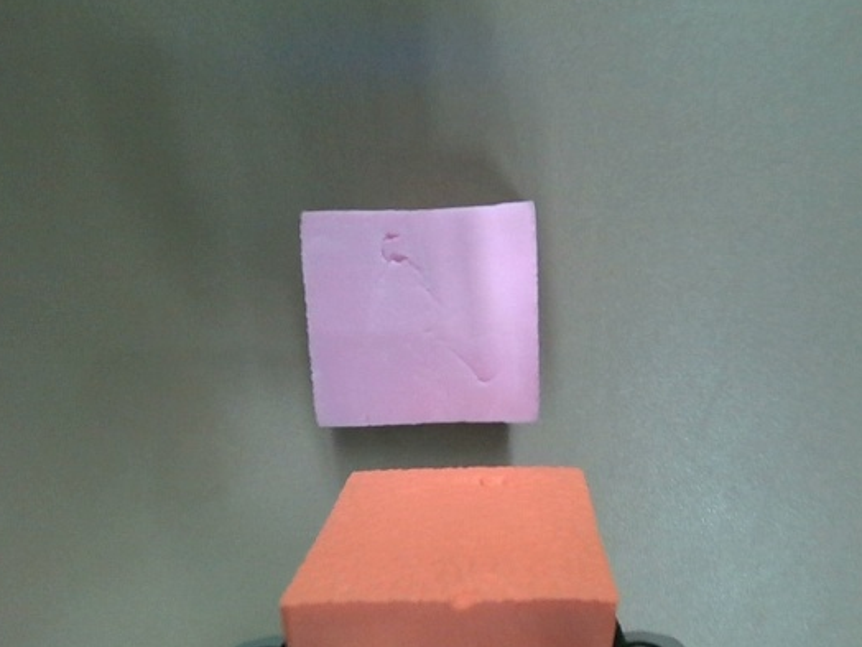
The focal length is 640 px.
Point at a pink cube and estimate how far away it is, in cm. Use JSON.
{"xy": [423, 315], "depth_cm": 17.6}
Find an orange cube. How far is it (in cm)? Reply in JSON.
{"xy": [449, 609], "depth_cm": 11.2}
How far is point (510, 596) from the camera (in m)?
0.113
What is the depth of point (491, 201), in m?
0.225
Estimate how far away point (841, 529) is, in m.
0.241
